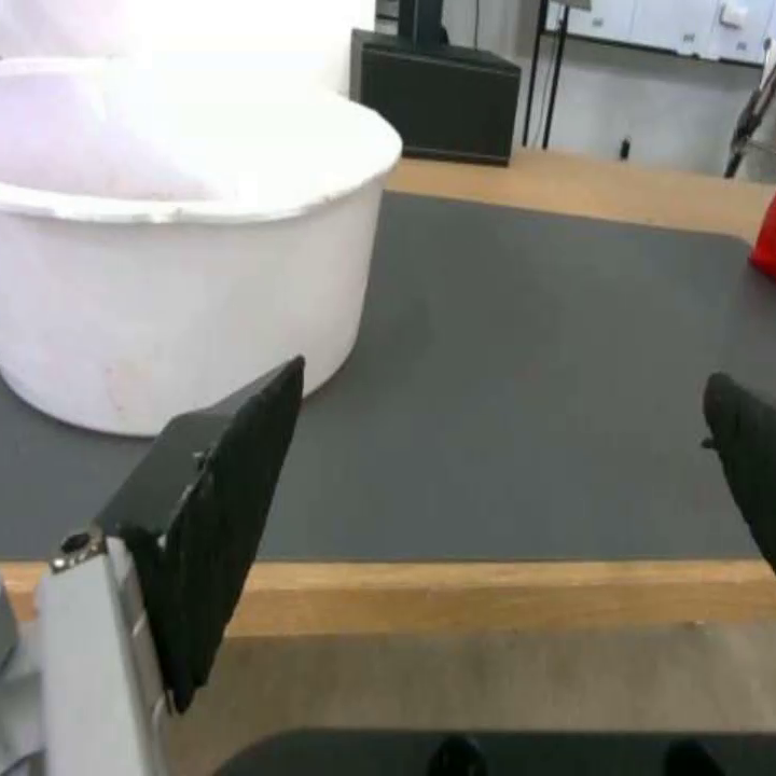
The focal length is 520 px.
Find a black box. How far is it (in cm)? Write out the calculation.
Location: (449, 98)
Endpoints: (351, 88), (516, 114)
Span in pixels = sqrt((516 - 351)^2 + (114 - 88)^2) = 167 px
True span ≈ 21.0 cm
Depth = focal length * true span / span in pixels = 520 * 21.0 / 167 = 65.4 cm
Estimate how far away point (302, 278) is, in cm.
23.8
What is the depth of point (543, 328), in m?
0.381
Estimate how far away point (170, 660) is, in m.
0.079
